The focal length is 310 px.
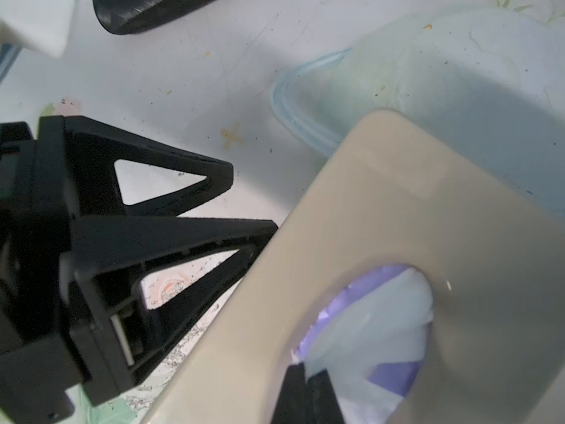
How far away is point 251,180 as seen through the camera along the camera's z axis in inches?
10.10

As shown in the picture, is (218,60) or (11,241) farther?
(218,60)

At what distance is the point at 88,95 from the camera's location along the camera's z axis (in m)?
0.322

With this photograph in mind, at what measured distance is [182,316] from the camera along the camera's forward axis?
12.7 cm

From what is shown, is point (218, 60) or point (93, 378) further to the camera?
point (218, 60)

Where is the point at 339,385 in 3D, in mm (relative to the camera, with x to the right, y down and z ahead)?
(19, 54, 103)

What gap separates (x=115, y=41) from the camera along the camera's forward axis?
0.320m

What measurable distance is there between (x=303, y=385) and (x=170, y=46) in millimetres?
311

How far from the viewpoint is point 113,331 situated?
0.101 metres

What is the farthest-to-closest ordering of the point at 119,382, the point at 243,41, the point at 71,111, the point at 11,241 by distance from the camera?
the point at 71,111 > the point at 243,41 > the point at 119,382 > the point at 11,241

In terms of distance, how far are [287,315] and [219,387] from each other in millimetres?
38

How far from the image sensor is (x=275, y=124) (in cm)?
25.6

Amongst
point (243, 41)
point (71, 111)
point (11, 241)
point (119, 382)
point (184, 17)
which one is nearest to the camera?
point (11, 241)

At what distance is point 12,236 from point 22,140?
0.047 metres

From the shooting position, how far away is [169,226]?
11.1 cm

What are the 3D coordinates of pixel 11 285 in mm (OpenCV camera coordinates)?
(-73, 18, 87)

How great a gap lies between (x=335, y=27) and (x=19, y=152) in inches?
9.16

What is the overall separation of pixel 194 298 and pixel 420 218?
0.096m

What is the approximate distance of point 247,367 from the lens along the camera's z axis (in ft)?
0.403

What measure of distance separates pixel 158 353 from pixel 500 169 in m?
0.228

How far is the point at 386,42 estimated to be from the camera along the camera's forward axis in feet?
0.778

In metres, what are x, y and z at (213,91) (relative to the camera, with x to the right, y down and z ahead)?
(-0.062, -0.103, 0.278)
